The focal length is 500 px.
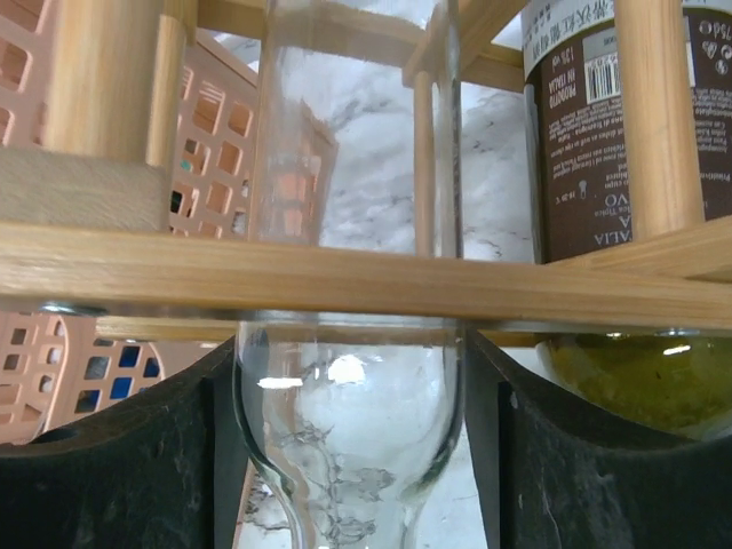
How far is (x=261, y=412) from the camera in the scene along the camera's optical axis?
11.2cm

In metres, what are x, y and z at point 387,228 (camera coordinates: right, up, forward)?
(0.005, 0.010, 0.109)

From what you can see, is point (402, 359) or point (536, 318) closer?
point (536, 318)

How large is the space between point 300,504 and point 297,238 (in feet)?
0.206

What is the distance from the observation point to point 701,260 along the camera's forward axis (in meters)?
0.081

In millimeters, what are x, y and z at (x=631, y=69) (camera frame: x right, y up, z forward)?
(55, 42, 100)

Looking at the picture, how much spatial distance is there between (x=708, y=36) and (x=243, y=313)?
0.159m

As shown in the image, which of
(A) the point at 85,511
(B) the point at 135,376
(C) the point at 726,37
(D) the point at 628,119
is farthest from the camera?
(B) the point at 135,376

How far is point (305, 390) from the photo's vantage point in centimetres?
10.8

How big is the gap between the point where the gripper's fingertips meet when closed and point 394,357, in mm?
40

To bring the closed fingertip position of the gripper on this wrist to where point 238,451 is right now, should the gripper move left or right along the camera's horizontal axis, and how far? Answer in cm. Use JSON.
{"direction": "left", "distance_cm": 3.1}

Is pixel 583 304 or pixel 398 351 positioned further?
pixel 398 351

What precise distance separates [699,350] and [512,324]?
91 mm

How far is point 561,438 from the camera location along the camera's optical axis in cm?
6.8

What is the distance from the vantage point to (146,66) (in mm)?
68

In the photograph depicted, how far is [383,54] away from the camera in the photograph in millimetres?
118

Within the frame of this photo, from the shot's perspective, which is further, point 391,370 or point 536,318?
point 391,370

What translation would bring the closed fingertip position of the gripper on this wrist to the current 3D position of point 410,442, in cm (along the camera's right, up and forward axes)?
(1.1, -1.9, -3.5)

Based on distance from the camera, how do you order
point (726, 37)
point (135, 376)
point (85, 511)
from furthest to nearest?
1. point (135, 376)
2. point (726, 37)
3. point (85, 511)

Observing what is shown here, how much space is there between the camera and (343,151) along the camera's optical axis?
111 mm

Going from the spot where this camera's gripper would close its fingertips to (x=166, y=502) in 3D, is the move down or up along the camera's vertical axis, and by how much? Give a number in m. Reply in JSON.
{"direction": "down", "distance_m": 0.019}

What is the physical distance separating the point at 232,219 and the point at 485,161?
0.144 m

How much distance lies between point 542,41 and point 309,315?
0.485 ft

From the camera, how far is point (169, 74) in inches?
6.74

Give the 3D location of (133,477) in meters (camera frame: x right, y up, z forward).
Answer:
(-0.034, -0.030, 0.073)

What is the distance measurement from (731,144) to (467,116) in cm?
17.0

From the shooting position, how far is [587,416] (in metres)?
0.081
